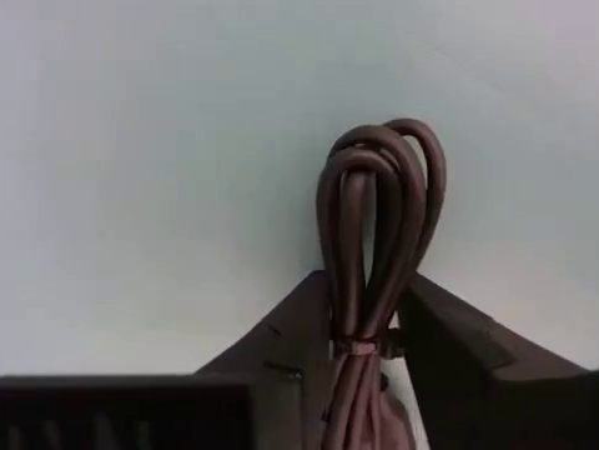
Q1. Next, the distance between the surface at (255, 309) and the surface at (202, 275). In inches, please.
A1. 0.7

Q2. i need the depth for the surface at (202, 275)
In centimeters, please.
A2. 11.2

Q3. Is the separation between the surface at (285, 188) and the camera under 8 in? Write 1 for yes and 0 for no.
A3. 1

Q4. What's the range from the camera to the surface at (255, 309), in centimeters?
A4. 11.5

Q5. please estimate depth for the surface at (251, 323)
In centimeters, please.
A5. 11.7

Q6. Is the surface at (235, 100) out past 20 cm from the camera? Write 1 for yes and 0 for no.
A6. 0

